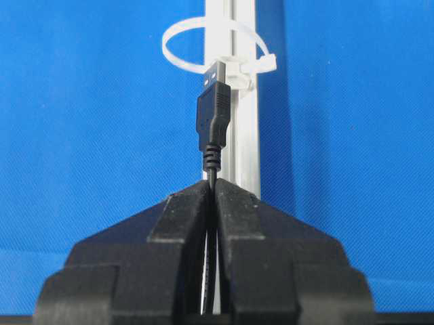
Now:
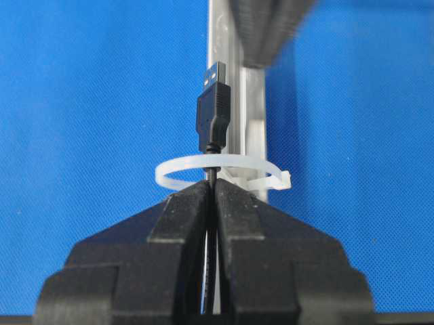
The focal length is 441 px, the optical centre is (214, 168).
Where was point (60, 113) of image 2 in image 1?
[78, 28]
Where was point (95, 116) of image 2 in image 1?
[108, 30]
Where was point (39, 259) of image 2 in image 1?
[62, 143]
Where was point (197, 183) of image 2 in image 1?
on the gripper
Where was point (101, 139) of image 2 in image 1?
[114, 48]
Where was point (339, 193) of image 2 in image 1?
[321, 91]
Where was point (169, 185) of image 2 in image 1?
[175, 60]
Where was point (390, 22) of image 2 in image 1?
out of view
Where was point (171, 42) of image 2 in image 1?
out of view
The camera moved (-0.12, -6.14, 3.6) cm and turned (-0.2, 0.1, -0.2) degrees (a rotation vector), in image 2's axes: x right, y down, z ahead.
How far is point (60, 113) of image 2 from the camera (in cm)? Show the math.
Same point in image 1: (78, 28)
Lens distortion: small
With the camera's turn undone = (78, 28) rotated by (0.2, -0.1, 0.2) degrees = (77, 26)
Disparity in y = 26 - 113 = -87 px
Pixels from centre = 26 - 168 = -142 px
Depth = (focal length * move down - pixels from centre * move ahead) / disparity = (441 * (-6.14) - (-142) * 3.6) / (-87) = (-2707.74 - (-511.2)) / (-87) = -2196.54 / (-87) = 25.2 cm
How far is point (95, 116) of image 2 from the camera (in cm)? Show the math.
Same point in image 1: (108, 30)
Lens distortion: small
With the camera's turn undone = (108, 30) rotated by (0.2, -0.1, 0.2) degrees = (108, 28)
Disparity in y = 28 - 116 = -88 px
Pixels from centre = 28 - 168 = -140 px
Depth = (focal length * move down - pixels from centre * move ahead) / disparity = (441 * (-6.14) - (-140) * 3.6) / (-88) = (-2707.74 - (-504)) / (-88) = -2203.74 / (-88) = 25.0 cm
